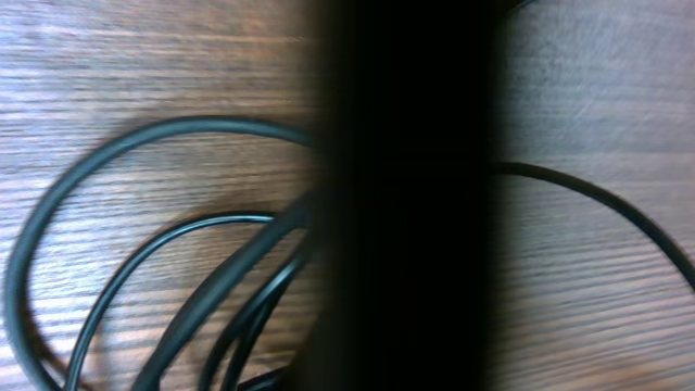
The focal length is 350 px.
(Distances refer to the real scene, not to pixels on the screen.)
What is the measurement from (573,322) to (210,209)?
18.7 centimetres

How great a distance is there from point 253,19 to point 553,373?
229mm

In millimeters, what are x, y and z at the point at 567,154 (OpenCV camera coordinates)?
(83, -16, 133)

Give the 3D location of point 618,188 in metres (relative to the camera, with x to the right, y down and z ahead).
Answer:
(0.116, -0.003, 0.149)

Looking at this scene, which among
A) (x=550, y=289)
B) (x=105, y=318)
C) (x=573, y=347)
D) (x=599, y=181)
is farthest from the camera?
(x=573, y=347)

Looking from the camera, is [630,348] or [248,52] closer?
[248,52]

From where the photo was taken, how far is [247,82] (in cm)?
9.2

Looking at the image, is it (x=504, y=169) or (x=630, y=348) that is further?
(x=630, y=348)

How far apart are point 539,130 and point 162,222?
12.8cm

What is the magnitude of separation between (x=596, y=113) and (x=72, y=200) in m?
0.172

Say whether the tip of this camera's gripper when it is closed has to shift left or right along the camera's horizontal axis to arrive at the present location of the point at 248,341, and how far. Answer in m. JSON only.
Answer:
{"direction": "left", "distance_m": 0.034}

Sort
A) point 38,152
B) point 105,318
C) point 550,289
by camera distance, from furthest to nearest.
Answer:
point 550,289
point 105,318
point 38,152

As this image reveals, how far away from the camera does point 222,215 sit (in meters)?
0.104

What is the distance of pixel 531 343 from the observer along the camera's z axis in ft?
0.588

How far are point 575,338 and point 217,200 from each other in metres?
0.198

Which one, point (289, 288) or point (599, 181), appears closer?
point (289, 288)

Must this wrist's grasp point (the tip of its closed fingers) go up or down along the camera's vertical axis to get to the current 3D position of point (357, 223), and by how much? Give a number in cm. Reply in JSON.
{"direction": "up", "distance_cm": 2.5}

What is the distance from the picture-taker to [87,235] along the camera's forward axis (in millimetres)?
96

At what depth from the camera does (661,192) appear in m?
0.159

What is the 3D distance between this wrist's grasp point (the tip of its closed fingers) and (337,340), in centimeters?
4.9

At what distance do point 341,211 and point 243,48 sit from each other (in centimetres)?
5.5

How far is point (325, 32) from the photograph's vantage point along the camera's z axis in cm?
9.2

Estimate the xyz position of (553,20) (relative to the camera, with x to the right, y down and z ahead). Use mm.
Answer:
(64, -55, 109)

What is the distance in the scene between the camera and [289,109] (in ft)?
0.321

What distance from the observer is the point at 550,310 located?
0.171 m

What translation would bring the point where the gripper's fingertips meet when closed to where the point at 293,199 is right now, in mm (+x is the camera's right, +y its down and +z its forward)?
(-16, -33, 14)

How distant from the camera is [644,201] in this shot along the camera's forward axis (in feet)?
0.517
